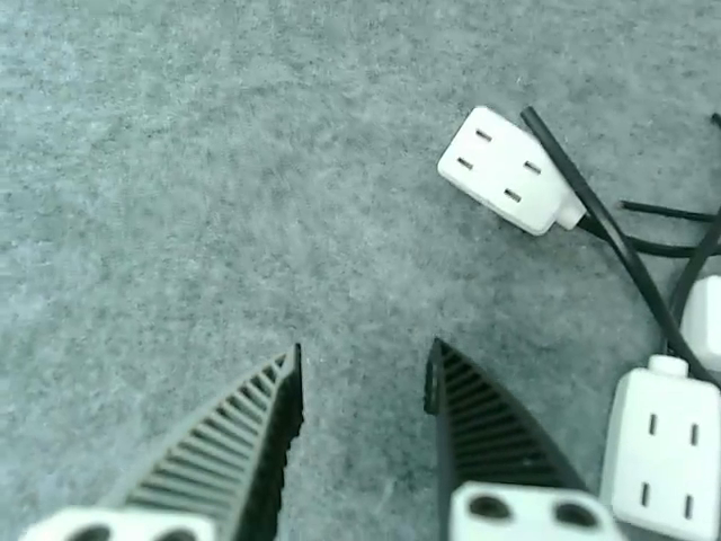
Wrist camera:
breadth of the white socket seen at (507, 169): 1.1 inches
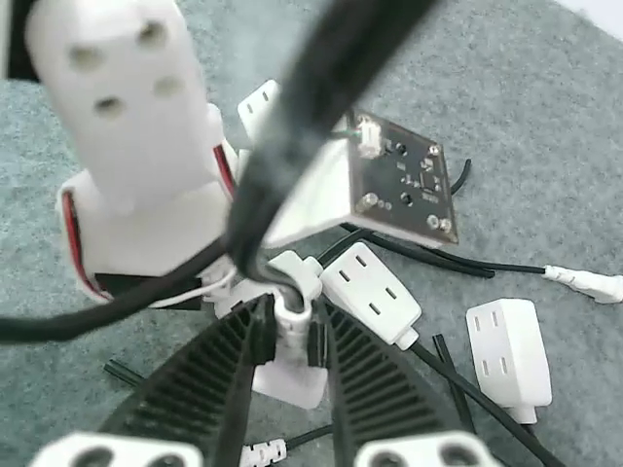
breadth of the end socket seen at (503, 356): 1.4 inches
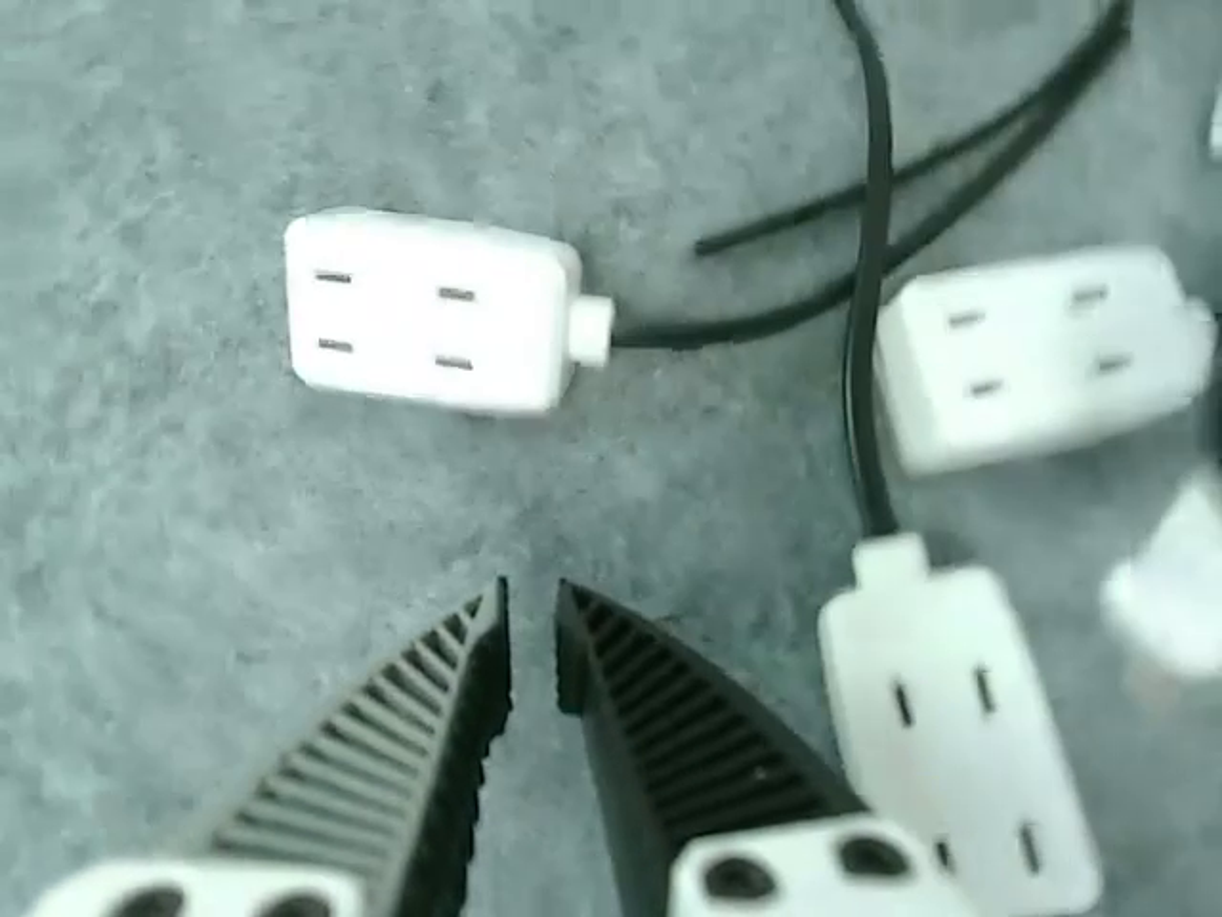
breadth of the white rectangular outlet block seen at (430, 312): 1.3 inches
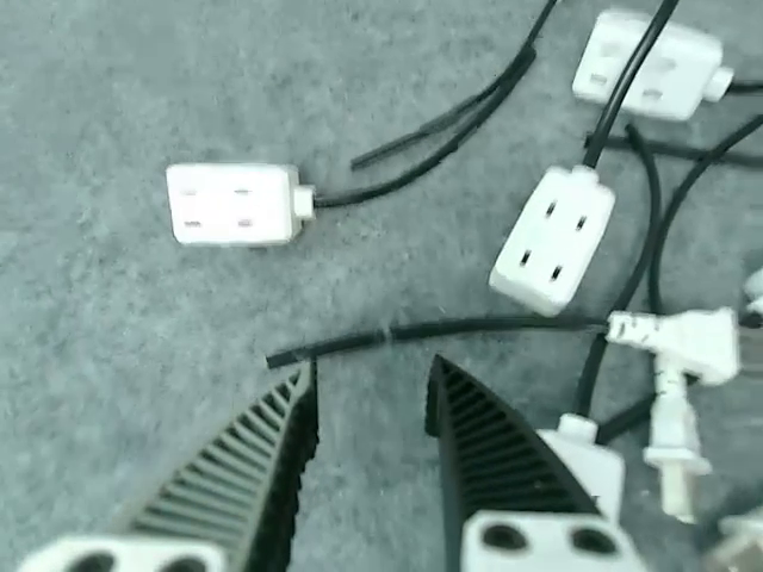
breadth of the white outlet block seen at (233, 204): 1.3 inches
